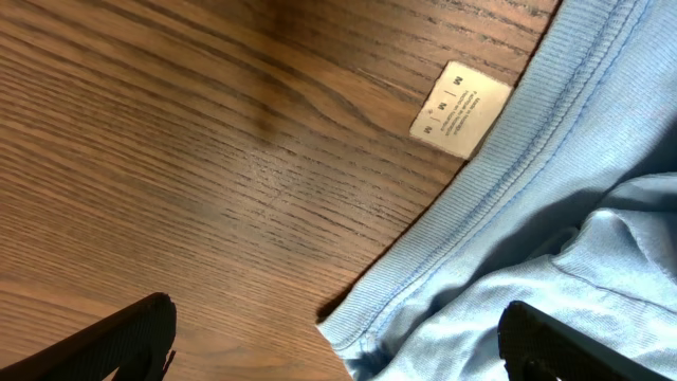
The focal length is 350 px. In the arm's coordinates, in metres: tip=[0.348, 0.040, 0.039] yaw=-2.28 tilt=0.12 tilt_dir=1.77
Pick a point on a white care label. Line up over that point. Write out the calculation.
White care label: pixel (467, 101)
Where the gripper would land: (347, 213)
Gap right in the image ≈ 0.037 m
Gap up in the image ≈ 0.046 m
Image right, in the arm's axes = (cos(yaw), sin(yaw)) = (cos(-2.28), sin(-2.28)) = (-0.651, -0.759)
Image up, in the arm's axes = (-sin(yaw), cos(yaw)) = (0.759, -0.651)
Move = gap right × image right + gap up × image up = 0.037 × (-0.651, -0.759) + 0.046 × (0.759, -0.651) = (0.011, -0.058) m
New position = tip + move = (0.348, 0.040) + (0.011, -0.058) = (0.359, -0.018) m
Distance to move = √(0.011² + (-0.058)²) = 0.059 m
Lined up already (within 0.02 m)? 0.059 ≥ 0.02, so no
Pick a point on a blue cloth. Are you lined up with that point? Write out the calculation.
Blue cloth: pixel (546, 232)
Where the gripper would land: (347, 213)
Gap right in the image ≈ 0.078 m
Gap up in the image ≈ -0.005 m
Image right, in the arm's axes = (cos(yaw), sin(yaw)) = (cos(-2.28), sin(-2.28)) = (-0.651, -0.759)
Image up, in the arm's axes = (-sin(yaw), cos(yaw)) = (0.759, -0.651)
Move = gap right × image right + gap up × image up = 0.078 × (-0.651, -0.759) + (-0.005) × (0.759, -0.651) = (-0.055, -0.056) m
New position = tip + move = (0.348, 0.040) + (-0.055, -0.056) = (0.293, -0.016) m
Distance to move = √((-0.055)² + (-0.056)²) = 0.078 m
Lined up (within 0.02 m)? 0.078 ≥ 0.02, so no
